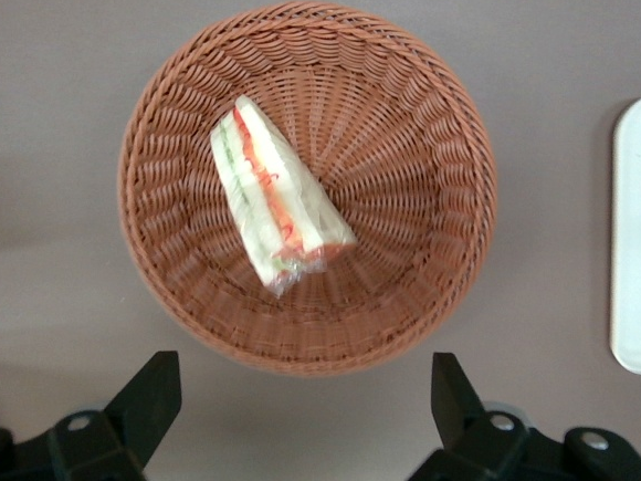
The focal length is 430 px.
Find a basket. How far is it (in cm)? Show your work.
Location: (427, 149)
Edge pixels: (174, 54), (441, 322)
Apparent size = sqrt((441 - 174)^2 + (322 - 54)^2) = 378 px
Real size: about 28.9 cm
Distance from the camera = focal length * real size / apparent size = 430 * 28.9 / 378 = 32.9 cm
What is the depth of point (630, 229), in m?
0.389
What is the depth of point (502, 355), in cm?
42.4
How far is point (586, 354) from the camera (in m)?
0.423
